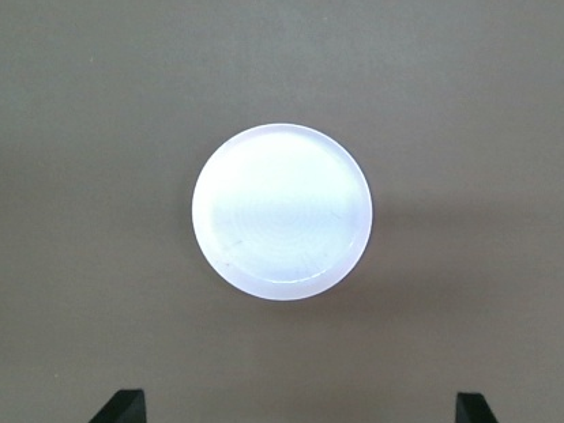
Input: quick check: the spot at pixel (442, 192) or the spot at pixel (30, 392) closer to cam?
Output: the spot at pixel (442, 192)
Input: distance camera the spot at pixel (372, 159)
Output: 546 millimetres
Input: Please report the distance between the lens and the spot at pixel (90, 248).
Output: 592 millimetres
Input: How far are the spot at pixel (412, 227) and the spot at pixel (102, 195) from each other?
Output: 330 millimetres
